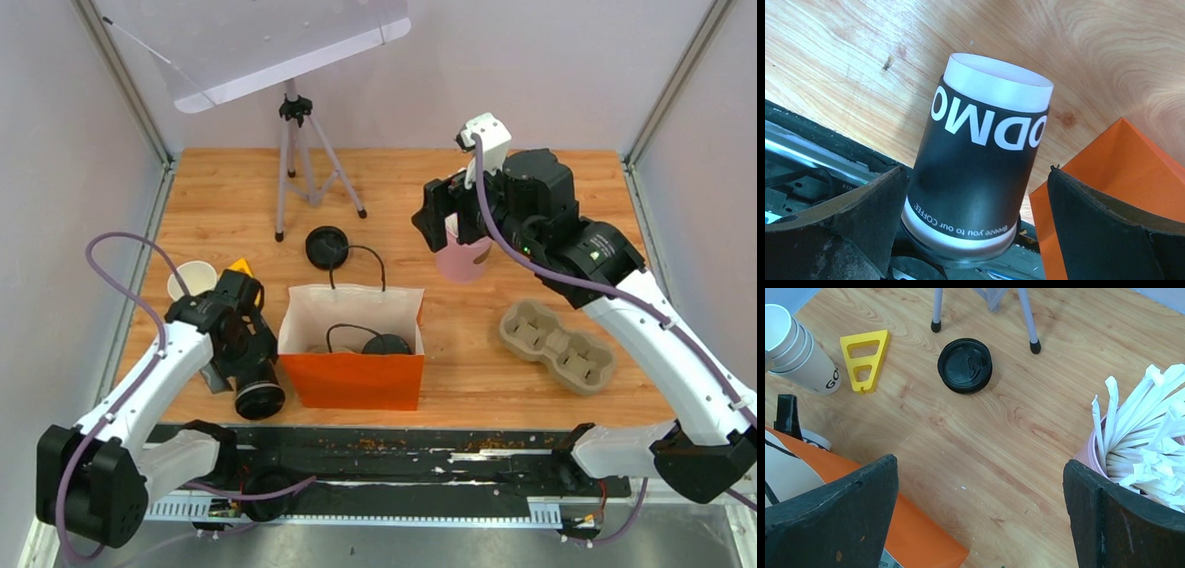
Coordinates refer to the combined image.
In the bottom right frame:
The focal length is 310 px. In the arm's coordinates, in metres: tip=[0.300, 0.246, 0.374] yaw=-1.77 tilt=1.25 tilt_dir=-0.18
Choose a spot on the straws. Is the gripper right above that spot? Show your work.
Straws: pixel (1160, 426)
Spot straight below the gripper: (1006, 521)
Gap right in the picture: about 0.166 m
Gap up in the picture: about 0.076 m
Picture right, in the arm's axes = (cos(yaw), sin(yaw)) = (cos(-1.77), sin(-1.77)) = (-0.198, -0.980)
Picture up, in the arm's axes = (-sin(yaw), cos(yaw)) = (0.980, -0.198)
Move = gap right * picture right + gap up * picture up = 0.166 * (-0.198, -0.980) + 0.076 * (0.980, -0.198) = (0.042, -0.178) m
New position = tip + move = (0.300, 0.246) + (0.042, -0.178) = (0.342, 0.068) m
Distance to move = sqrt(0.042^2 + (-0.178)^2) = 0.183 m
Lined up (within 0.02 m)? 0.183 >= 0.02, so no
